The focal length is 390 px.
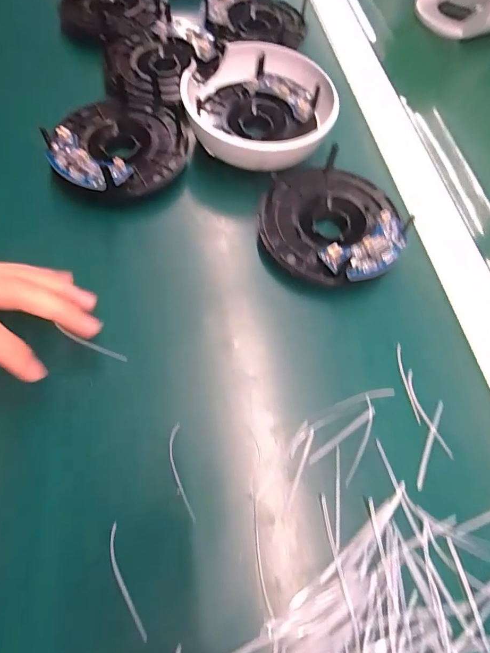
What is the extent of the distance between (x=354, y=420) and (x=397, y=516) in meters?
0.05

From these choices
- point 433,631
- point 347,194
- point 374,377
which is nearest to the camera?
point 433,631

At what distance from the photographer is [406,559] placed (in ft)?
0.67

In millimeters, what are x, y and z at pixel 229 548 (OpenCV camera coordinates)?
(-8, 113, 203)

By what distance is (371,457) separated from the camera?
0.733 ft

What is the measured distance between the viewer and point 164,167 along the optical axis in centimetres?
28.5

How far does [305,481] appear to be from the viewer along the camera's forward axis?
0.710 ft

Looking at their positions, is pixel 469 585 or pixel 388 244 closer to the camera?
pixel 469 585

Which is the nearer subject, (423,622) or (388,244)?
(423,622)

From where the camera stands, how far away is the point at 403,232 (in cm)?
26.2

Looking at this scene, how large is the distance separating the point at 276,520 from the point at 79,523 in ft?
0.39

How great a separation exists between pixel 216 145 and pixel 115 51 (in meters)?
0.16

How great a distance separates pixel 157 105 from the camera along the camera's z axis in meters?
0.31

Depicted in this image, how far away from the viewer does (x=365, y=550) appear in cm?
20.5

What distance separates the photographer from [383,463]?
0.22 metres

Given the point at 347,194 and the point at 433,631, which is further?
the point at 347,194

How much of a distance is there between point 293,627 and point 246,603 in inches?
0.95

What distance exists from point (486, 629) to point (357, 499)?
0.264 feet

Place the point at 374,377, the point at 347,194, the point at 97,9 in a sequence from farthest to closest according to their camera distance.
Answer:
the point at 97,9, the point at 347,194, the point at 374,377

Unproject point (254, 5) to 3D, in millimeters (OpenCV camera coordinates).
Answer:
(9, -323, 380)

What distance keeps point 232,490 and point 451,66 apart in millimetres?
561

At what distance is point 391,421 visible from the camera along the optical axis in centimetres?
23.3

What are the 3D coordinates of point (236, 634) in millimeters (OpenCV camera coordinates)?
(-4, 146, 188)
